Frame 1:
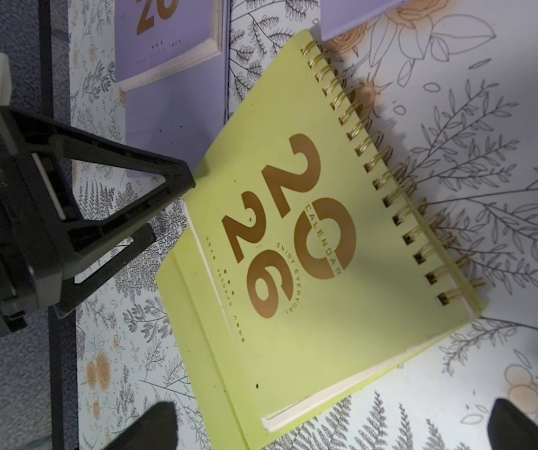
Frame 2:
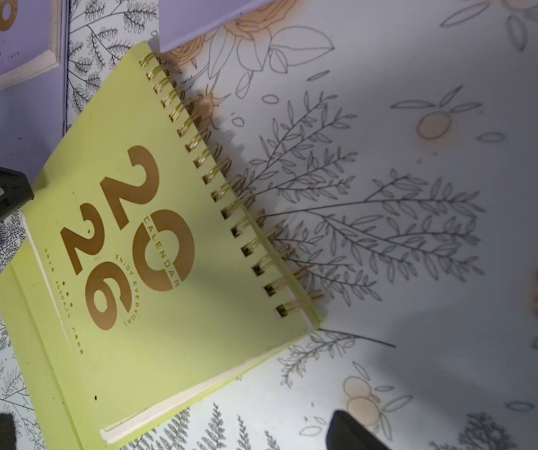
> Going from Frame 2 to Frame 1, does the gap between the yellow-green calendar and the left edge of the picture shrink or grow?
grow
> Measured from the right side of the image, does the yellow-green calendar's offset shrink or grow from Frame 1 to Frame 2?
grow
